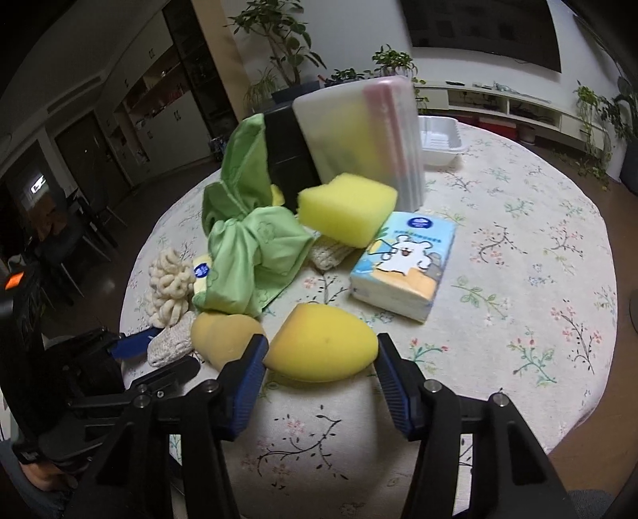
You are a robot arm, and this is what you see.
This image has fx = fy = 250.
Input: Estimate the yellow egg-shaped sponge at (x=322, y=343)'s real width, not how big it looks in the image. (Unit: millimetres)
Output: 41 millimeters.
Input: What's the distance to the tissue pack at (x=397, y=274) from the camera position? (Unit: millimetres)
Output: 138 millimeters.
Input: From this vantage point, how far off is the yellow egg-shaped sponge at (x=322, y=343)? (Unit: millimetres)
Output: 97 millimeters.
